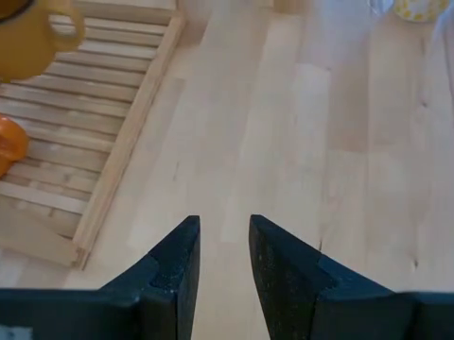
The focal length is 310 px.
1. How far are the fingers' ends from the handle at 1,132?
28.9 centimetres.
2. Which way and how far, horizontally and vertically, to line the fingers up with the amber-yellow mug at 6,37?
20.2 centimetres to the left, then 8.0 centimetres up.
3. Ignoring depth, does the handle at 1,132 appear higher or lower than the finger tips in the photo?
Higher.
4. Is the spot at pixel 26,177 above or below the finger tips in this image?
Above.
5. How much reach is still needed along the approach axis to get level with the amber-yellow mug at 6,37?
23.8 centimetres.
